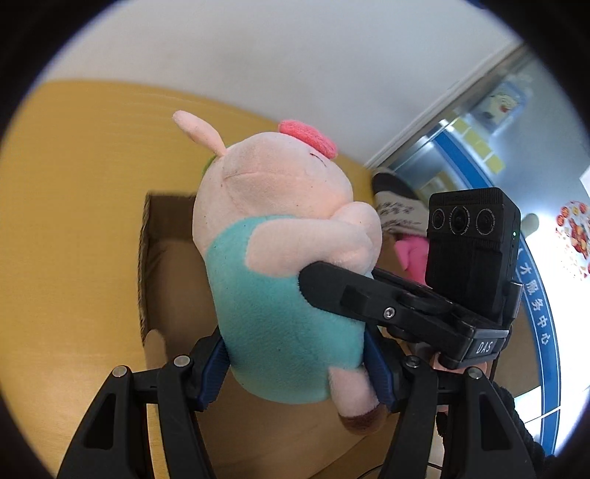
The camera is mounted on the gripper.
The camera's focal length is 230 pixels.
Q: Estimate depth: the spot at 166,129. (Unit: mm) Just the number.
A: 316
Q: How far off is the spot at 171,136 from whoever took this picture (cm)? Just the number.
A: 31.6
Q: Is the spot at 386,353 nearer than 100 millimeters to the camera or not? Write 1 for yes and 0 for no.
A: 1
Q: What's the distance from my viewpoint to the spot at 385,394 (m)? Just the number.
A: 0.066
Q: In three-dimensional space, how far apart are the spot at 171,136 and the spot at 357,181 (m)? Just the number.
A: 0.613
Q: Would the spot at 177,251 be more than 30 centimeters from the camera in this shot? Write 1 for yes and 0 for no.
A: 0
